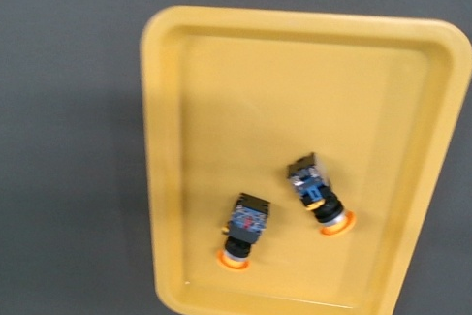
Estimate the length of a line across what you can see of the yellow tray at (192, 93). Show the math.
True span ≈ 26.9 cm
Edges: (148, 165), (435, 183)
Apparent span = √((435 - 148)² + (183 - 165)²) = 288 px
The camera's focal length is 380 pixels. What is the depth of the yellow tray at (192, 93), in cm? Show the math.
Distance from the camera = focal length × true span / apparent span = 380 × 26.9 / 288 = 35.5 cm
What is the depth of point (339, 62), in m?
0.325
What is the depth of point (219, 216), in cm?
41.4
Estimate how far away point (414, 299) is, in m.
0.423
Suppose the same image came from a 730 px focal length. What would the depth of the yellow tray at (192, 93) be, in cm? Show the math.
Distance from the camera = focal length × true span / apparent span = 730 × 26.9 / 288 = 68.2 cm
